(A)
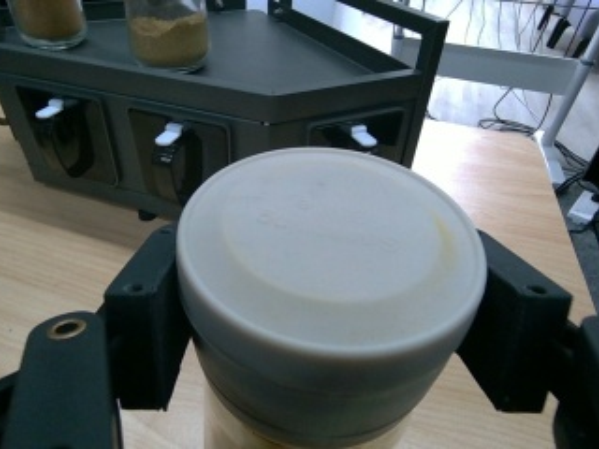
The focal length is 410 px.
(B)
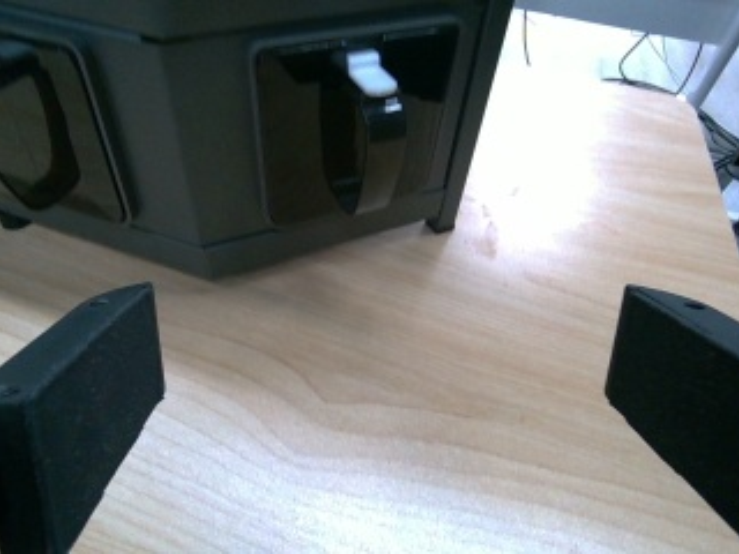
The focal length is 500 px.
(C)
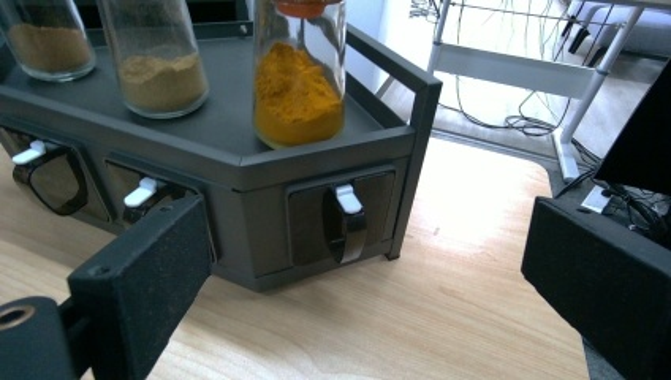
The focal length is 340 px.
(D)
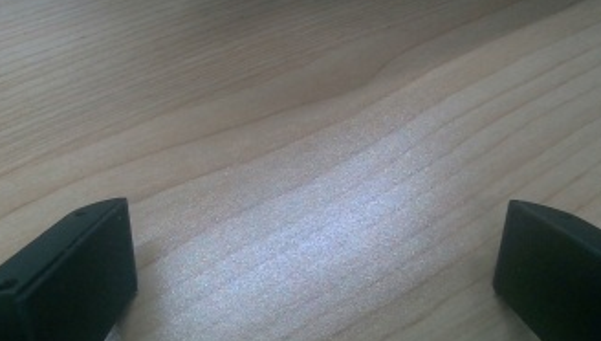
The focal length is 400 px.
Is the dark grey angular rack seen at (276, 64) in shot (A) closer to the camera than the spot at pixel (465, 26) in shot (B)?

No.

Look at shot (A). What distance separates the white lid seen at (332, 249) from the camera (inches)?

3.0 inches.

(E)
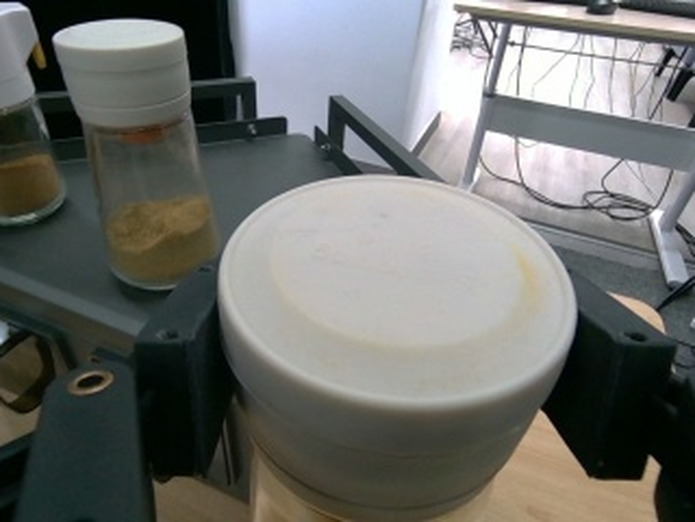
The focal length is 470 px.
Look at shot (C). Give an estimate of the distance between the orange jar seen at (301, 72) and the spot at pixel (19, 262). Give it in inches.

11.5 inches.

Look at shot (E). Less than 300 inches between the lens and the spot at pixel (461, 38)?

Yes.

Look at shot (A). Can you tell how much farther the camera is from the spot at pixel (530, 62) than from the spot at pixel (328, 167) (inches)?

63.8 inches.

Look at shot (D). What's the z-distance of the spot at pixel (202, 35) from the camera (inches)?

7.8 inches.

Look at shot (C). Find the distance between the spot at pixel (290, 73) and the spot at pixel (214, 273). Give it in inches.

6.8 inches.

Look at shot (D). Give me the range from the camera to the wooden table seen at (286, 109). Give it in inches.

6.8 inches.

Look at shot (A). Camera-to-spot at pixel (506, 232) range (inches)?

14.7 inches.

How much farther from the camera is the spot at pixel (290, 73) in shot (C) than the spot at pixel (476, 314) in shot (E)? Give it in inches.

5.0 inches.

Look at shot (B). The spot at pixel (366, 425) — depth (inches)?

7.4 inches.

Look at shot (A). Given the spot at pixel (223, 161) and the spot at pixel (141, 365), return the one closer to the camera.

The spot at pixel (141, 365).

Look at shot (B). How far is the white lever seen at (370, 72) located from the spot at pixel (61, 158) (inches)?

4.9 inches.

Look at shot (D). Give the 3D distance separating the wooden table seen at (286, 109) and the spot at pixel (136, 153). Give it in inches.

2.6 inches.

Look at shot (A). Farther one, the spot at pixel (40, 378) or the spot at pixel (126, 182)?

The spot at pixel (126, 182).

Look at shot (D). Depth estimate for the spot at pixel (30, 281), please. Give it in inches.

2.4 inches.

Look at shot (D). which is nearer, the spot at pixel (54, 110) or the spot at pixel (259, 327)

The spot at pixel (259, 327).

